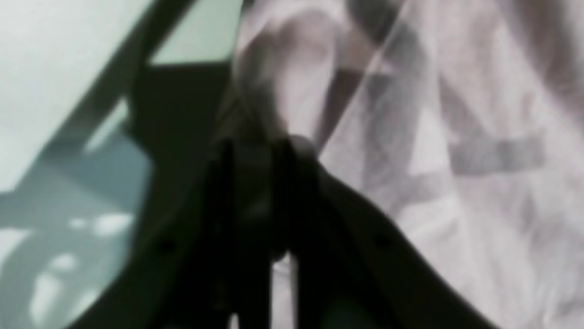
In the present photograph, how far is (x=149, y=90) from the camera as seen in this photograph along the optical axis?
123mm

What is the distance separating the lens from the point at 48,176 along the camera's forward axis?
0.409 ft

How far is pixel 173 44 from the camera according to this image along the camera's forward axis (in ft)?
0.396

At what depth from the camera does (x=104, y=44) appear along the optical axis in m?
0.116

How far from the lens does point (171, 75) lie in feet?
0.405

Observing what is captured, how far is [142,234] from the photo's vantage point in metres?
0.139

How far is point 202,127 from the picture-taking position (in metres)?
0.130
